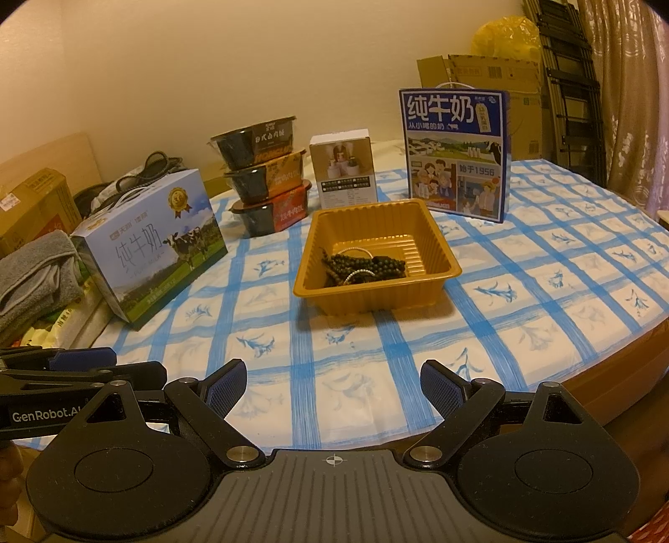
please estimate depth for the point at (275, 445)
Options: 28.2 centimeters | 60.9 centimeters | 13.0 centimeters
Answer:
28.2 centimeters
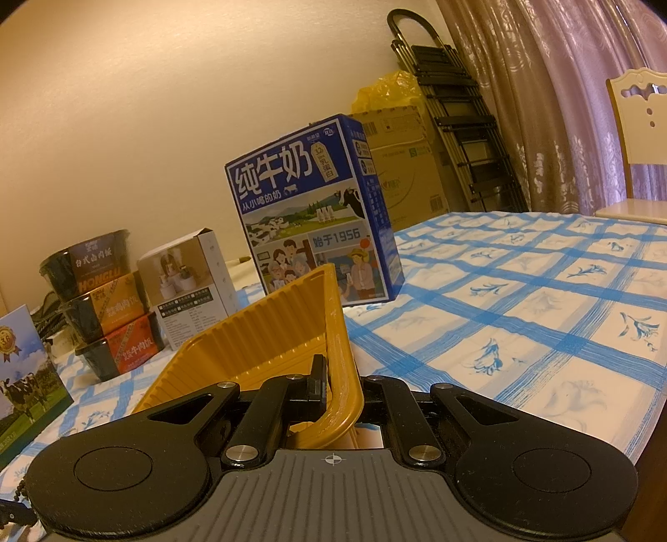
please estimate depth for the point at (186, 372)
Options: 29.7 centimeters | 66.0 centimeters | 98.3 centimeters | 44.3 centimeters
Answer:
29.7 centimeters
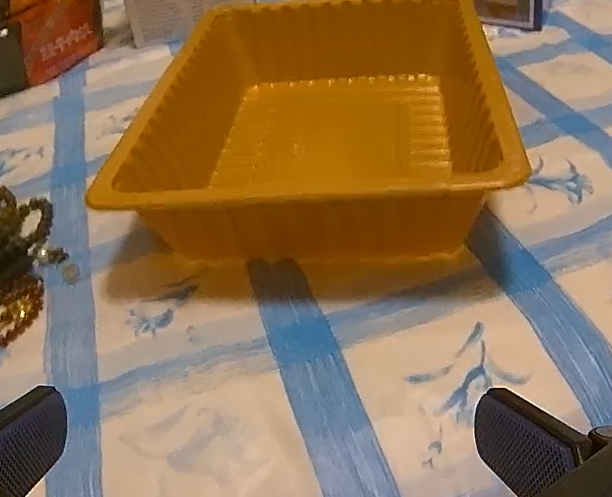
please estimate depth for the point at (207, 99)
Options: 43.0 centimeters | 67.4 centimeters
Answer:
43.0 centimeters
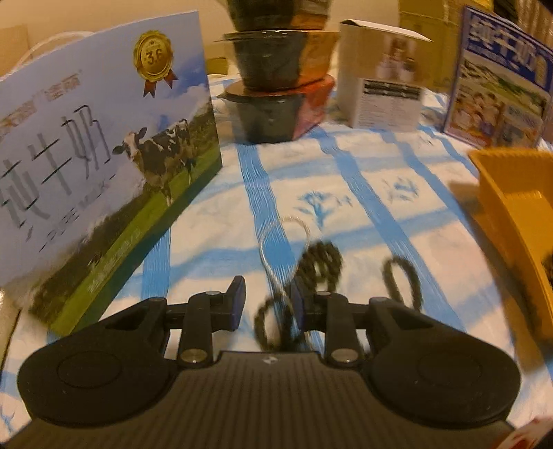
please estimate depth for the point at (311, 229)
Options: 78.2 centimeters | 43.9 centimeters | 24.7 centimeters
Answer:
24.7 centimeters
